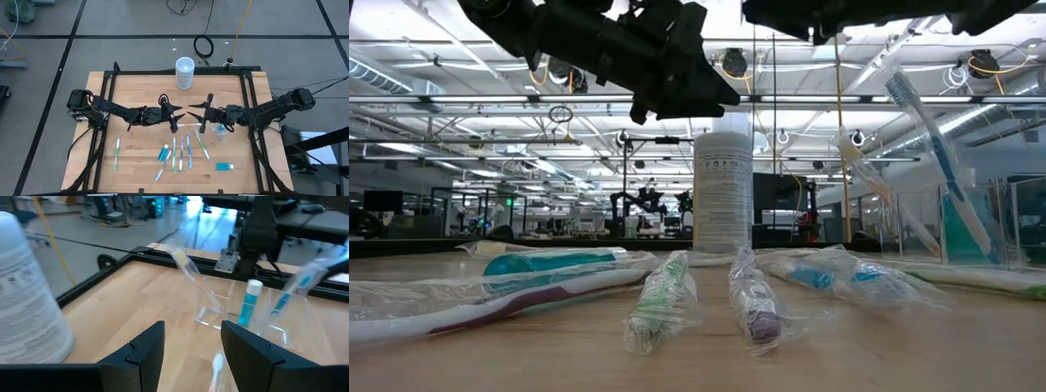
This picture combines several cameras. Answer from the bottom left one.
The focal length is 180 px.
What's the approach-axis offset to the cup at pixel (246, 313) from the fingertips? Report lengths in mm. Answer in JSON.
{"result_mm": 207}
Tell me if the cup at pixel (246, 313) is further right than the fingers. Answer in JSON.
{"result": true}
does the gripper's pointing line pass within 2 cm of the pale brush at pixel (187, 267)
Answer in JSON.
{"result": true}
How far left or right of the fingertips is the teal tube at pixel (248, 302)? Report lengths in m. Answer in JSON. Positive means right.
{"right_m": 0.121}
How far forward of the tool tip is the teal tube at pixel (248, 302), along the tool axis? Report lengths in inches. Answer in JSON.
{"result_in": 7.9}
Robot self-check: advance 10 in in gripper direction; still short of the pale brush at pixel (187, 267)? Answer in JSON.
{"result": false}
